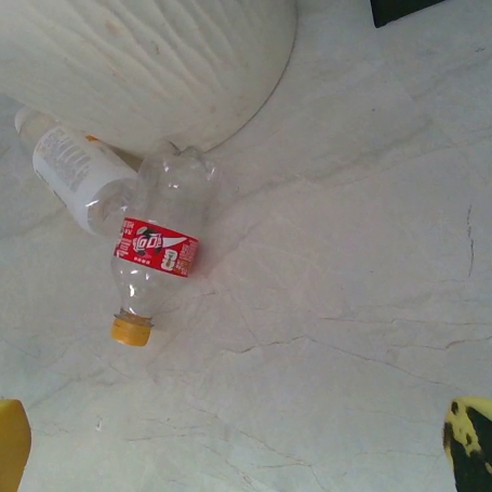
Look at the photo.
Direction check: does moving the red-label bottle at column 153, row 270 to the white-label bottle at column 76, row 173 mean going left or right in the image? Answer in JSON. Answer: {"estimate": "left"}
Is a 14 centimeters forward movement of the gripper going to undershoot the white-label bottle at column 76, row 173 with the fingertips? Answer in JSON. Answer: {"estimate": true}
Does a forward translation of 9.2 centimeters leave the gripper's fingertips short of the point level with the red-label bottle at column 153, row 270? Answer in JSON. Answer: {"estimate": true}
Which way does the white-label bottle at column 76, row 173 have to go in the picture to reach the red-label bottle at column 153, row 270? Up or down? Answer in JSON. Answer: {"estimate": "down"}
